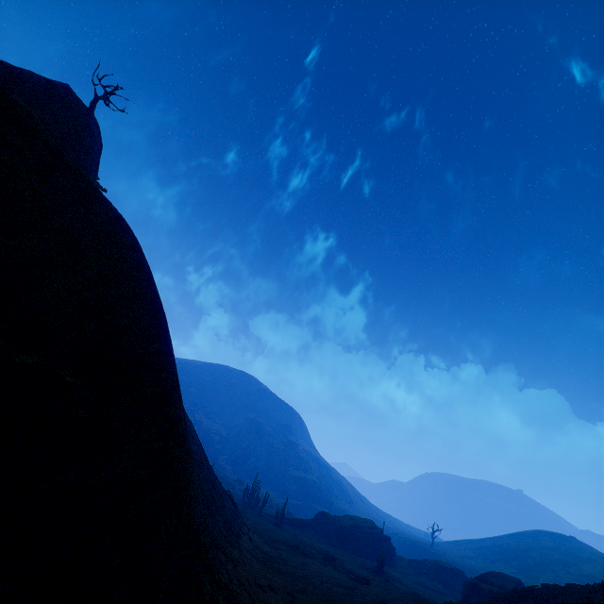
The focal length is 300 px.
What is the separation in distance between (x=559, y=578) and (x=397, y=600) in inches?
2900

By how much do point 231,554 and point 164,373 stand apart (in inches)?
460

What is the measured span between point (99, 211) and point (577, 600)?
104 ft

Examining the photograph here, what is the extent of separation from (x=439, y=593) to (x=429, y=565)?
465 inches

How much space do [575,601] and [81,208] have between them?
31.7 m

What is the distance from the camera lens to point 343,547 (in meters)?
47.7

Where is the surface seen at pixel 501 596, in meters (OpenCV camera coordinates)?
(13.58, 20.07, 20.55)

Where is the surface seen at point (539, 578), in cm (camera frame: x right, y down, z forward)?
(5079, 5927, 6462)

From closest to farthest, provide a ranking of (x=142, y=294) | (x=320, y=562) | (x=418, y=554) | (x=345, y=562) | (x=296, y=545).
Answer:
(x=142, y=294), (x=320, y=562), (x=296, y=545), (x=345, y=562), (x=418, y=554)

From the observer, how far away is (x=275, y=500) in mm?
69438

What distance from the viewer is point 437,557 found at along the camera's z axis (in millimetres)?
72188

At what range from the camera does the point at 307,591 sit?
1877 centimetres

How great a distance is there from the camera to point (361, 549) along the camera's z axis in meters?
48.0

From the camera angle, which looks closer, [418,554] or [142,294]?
[142,294]

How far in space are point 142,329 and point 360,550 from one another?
182ft

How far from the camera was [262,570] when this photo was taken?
18.6m

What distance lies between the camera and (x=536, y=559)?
71.3 meters

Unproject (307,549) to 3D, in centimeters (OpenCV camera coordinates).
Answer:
(57, 2707, 3300)

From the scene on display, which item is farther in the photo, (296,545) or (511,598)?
(296,545)

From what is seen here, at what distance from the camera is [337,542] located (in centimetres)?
4841

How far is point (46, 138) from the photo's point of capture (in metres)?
11.4

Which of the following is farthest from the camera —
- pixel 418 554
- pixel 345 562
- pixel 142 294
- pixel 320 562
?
pixel 418 554

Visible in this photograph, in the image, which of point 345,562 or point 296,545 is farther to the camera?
point 345,562
